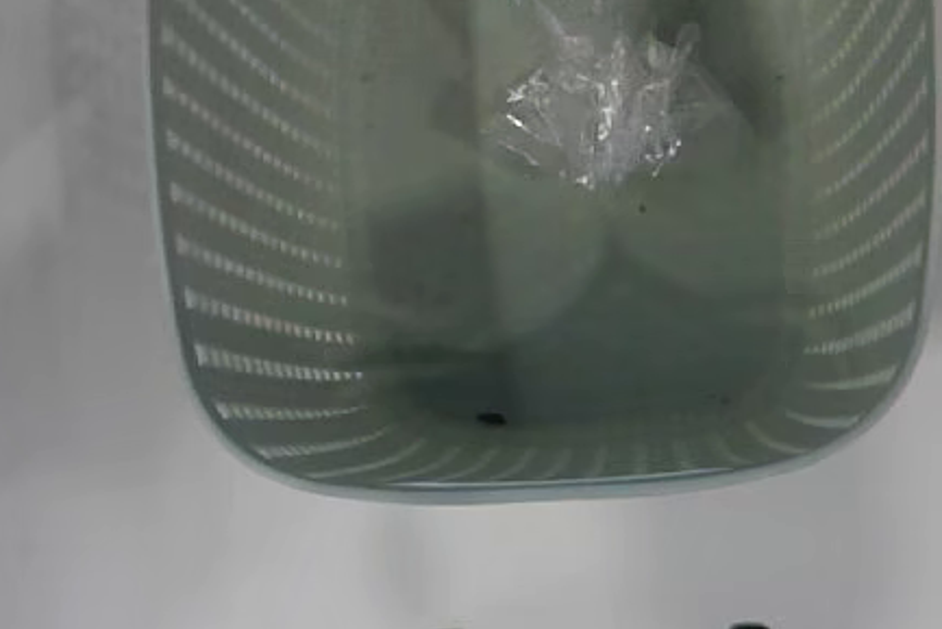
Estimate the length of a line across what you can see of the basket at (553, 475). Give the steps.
Physical span ≈ 15.2 cm
Edge pixels: (162, 228), (932, 228)
Span in pixels = 932 − 162 = 770 px
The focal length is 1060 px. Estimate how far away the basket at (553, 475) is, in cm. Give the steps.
Distance from the camera = focal length × physical span / span in pixels = 1060 × 15.2 / 770 = 20.9 cm
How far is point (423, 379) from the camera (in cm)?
29.8
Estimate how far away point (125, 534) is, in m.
0.303
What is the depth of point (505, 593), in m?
0.294
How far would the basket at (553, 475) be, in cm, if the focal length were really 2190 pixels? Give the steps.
Distance from the camera = focal length × physical span / span in pixels = 2190 × 15.2 / 770 = 43.2 cm
